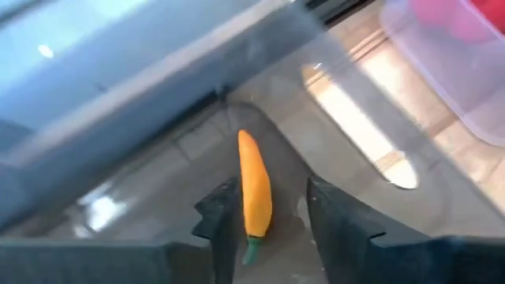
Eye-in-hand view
To point right at the green stem, I need to shift 11 millimetres to the left and 43 millimetres down.
The gripper's remaining advance to be level with the green stem is 11 millimetres.
The distance from the fingertips to the translucent dark grey plastic bin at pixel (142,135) is 82 millimetres.
